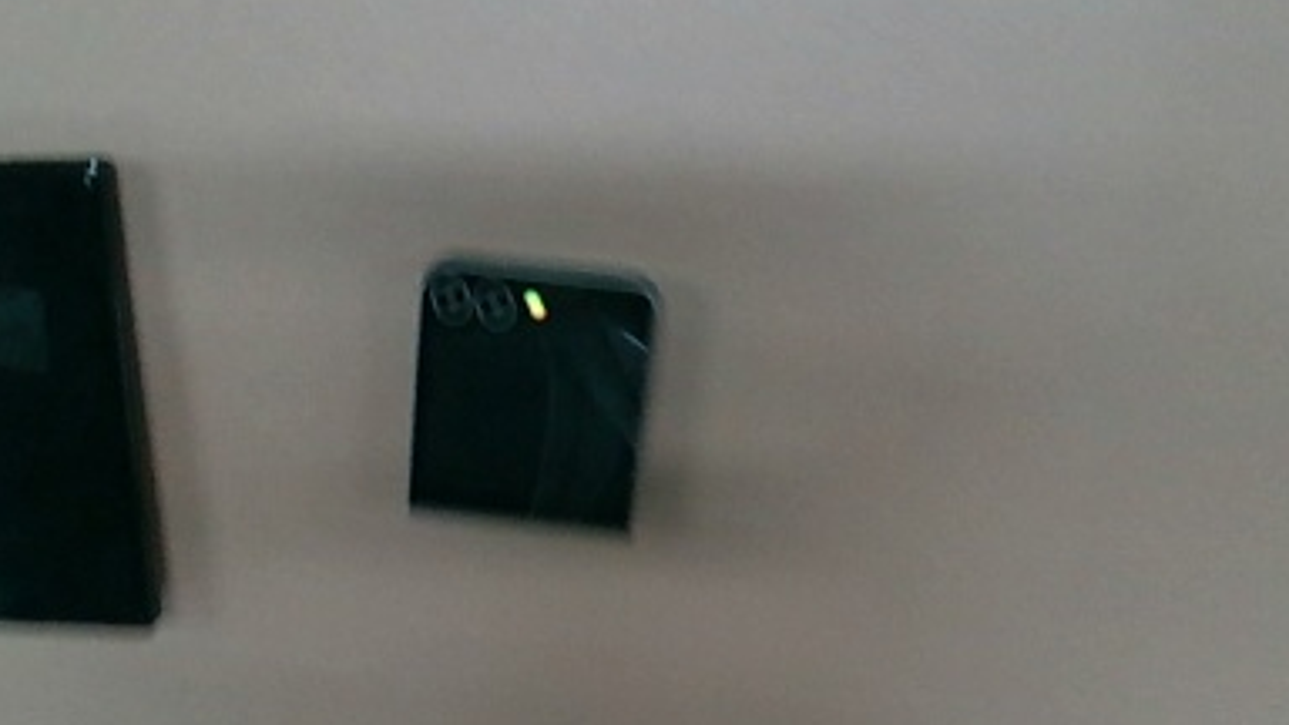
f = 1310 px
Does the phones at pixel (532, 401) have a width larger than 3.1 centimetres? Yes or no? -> Yes.
